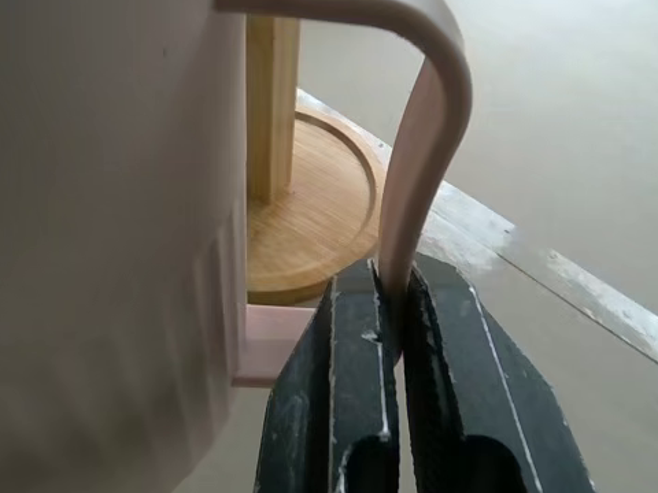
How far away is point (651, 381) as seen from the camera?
215 mm

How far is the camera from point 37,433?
0.270ft

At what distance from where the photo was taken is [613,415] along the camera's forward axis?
0.671 ft

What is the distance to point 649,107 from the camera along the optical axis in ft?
1.12

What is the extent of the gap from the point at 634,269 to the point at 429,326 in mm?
217

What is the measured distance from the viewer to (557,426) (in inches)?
2.45

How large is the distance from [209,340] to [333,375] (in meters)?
0.04

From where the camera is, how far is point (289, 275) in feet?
0.74

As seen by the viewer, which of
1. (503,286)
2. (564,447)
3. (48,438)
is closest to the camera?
(564,447)

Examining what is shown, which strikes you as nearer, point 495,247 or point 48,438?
point 48,438

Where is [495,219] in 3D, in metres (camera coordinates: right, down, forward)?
(0.081, -0.013, 0.262)

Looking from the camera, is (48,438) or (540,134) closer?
(48,438)

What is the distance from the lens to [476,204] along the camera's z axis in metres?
0.27

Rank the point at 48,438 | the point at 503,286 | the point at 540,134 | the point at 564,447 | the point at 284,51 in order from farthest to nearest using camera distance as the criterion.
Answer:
the point at 540,134 → the point at 503,286 → the point at 284,51 → the point at 48,438 → the point at 564,447

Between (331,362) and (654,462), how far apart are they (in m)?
0.18

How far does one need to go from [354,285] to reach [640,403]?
7.11 inches

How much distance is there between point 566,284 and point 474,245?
0.04m

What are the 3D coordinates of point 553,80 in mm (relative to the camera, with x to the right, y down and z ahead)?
(149, -111, 351)

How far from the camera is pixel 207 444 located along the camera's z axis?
0.381ft

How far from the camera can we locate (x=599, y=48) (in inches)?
15.12

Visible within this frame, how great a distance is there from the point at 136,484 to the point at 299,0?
9.1cm

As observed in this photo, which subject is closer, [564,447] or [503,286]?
[564,447]

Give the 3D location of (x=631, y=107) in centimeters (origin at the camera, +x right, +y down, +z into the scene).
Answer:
(19.4, -8.9, 33.9)
